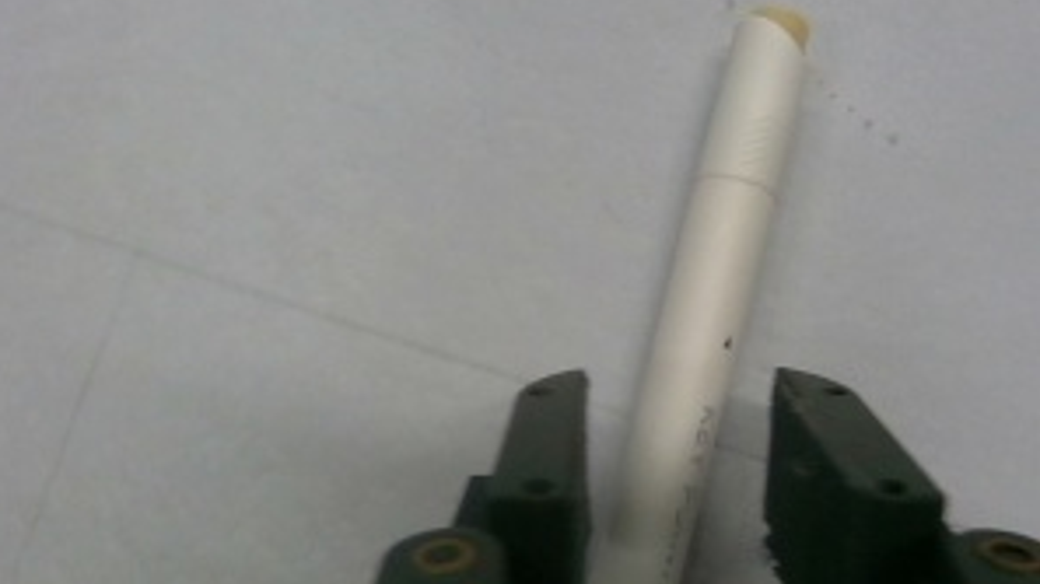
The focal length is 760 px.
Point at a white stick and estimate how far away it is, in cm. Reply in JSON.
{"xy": [733, 197], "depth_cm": 12.1}
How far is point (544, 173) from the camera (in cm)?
12.6
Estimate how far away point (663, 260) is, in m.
0.123
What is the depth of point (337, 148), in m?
0.128
